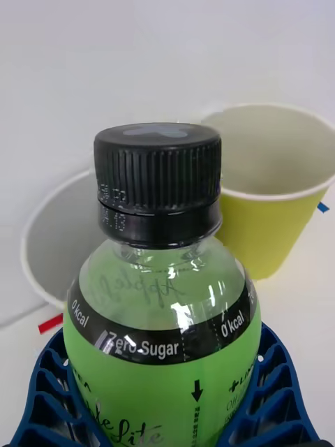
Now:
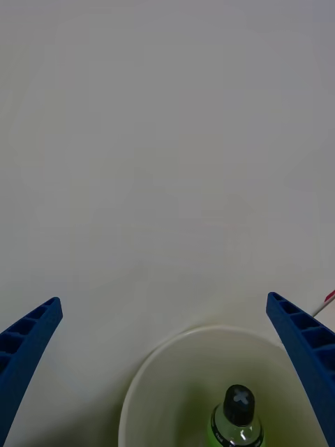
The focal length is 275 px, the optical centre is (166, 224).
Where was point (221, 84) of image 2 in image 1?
out of view
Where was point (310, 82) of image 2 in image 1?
out of view
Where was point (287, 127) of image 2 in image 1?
out of view
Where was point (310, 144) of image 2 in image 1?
out of view
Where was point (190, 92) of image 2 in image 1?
out of view
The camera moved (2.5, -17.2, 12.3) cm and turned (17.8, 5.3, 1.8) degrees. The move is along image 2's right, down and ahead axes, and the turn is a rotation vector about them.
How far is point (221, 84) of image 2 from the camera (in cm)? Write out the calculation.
Same point in image 1: out of view, so can't triangulate
Estimated depth ~ 26.3 cm
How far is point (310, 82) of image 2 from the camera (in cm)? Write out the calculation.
Same point in image 1: out of view, so can't triangulate
Estimated depth ~ 34.2 cm
